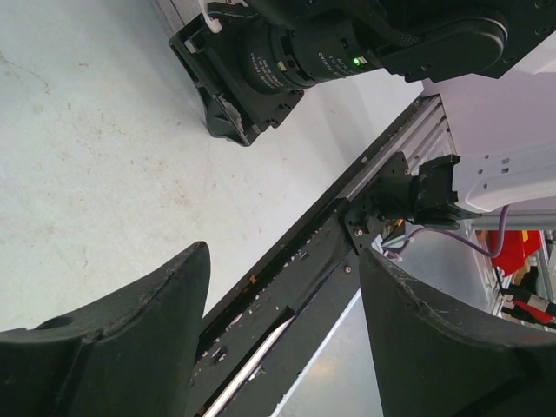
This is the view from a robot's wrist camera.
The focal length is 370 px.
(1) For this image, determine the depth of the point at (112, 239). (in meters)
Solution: around 0.313 m
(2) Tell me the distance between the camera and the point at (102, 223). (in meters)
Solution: around 0.308 m
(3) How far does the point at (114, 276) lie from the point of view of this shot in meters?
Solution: around 0.313 m
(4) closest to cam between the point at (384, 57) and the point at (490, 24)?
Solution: the point at (490, 24)
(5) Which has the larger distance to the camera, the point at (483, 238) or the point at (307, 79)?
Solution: the point at (483, 238)
